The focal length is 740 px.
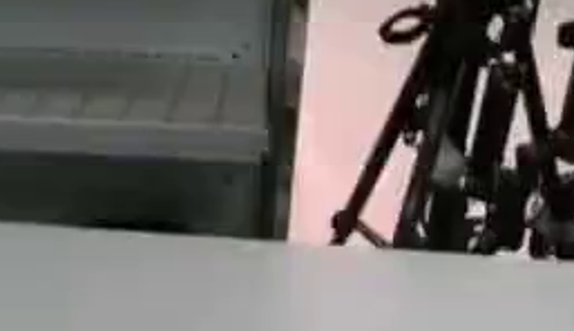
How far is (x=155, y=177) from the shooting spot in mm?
1231

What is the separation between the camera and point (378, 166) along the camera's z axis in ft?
4.004

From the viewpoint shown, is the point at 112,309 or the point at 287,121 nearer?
the point at 112,309

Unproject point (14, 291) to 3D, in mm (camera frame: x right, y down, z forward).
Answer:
(-135, 61, 349)

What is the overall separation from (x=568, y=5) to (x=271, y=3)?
1.362 feet

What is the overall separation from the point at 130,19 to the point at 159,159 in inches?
8.91

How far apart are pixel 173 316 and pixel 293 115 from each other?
1.449 ft

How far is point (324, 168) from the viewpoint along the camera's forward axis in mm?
1326

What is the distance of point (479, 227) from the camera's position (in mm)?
1047

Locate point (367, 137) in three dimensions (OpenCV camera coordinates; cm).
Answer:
(13.0, -4.4, 128.5)

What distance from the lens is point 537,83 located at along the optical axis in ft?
3.288

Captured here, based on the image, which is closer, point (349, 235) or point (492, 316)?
point (492, 316)

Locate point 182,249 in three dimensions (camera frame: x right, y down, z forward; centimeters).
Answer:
(-5.9, 4.7, 41.2)

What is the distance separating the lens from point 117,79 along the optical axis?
1059 millimetres

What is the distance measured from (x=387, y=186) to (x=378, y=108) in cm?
13.0

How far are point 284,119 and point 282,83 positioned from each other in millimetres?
35

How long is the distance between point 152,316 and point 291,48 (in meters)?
0.455

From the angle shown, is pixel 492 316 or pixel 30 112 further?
pixel 30 112

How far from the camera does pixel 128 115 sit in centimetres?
89.9

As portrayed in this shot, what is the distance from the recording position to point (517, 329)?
0.357 m

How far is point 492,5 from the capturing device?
98.6 cm

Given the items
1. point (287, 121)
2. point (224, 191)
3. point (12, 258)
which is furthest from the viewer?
point (224, 191)

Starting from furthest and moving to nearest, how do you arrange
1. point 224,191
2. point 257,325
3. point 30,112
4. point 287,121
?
point 224,191
point 30,112
point 287,121
point 257,325
